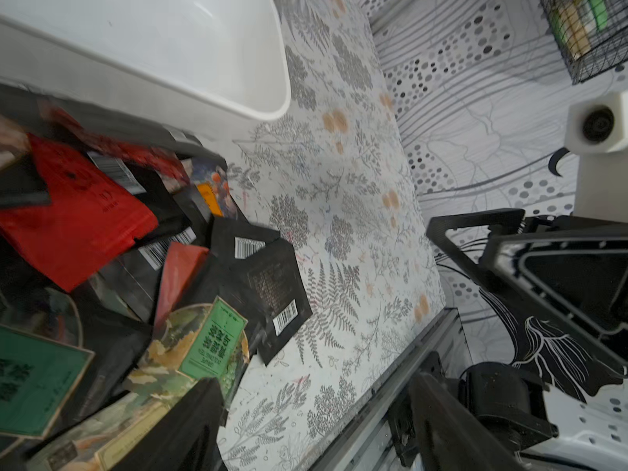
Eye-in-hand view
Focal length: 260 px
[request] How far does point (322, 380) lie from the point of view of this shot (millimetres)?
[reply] 279 millimetres
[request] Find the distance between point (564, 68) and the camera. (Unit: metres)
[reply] 0.530 metres
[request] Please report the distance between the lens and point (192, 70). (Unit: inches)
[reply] 9.6 inches
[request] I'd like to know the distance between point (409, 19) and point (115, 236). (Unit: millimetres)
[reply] 820 millimetres
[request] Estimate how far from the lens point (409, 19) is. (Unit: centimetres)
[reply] 67.7 centimetres
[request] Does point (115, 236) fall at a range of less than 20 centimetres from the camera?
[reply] yes
